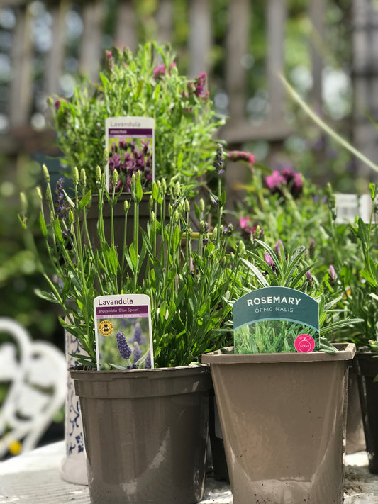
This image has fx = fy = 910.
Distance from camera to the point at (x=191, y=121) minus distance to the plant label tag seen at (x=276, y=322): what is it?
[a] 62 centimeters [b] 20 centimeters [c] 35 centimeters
[b] 20 centimeters
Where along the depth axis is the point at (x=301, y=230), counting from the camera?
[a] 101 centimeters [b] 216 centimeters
[a] 101 centimeters
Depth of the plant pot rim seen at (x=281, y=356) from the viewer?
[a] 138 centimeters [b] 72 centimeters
[b] 72 centimeters
